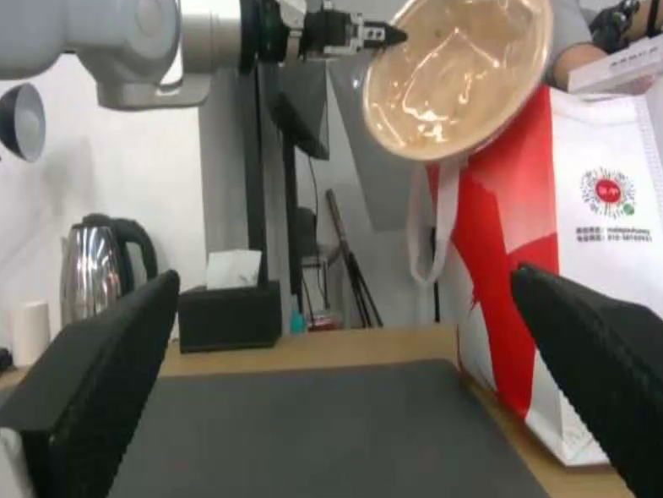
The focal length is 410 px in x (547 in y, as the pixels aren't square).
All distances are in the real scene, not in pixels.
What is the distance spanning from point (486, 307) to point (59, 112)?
40.81 inches

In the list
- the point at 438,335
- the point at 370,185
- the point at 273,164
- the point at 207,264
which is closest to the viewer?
the point at 438,335

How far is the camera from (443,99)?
475 mm

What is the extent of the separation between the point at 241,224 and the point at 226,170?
0.13 m

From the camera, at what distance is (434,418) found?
49.6 centimetres

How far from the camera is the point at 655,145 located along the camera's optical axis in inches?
15.85

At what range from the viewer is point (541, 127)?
0.41m

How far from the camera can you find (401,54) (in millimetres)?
509

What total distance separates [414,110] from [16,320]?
84.0 cm

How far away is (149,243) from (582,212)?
823mm

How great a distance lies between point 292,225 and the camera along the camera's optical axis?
1582 mm

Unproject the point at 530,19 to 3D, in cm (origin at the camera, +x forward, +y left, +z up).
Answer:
(42.3, -20.2, 17.5)

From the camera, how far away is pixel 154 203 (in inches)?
38.02

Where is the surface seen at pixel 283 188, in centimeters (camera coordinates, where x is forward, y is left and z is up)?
(150.9, 17.6, 16.2)

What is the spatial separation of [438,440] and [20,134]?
86.2cm

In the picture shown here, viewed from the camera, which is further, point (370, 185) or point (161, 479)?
point (370, 185)

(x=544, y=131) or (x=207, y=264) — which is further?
(x=207, y=264)

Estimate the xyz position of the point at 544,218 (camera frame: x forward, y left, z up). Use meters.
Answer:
(0.391, -0.198, 0.021)

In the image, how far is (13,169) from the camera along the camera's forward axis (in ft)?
3.28

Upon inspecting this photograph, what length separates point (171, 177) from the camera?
95.9cm

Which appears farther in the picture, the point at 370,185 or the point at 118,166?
the point at 370,185

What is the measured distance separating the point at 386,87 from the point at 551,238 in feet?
0.74

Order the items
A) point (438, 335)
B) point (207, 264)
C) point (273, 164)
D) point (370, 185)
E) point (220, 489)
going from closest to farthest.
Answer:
point (220, 489), point (438, 335), point (207, 264), point (273, 164), point (370, 185)
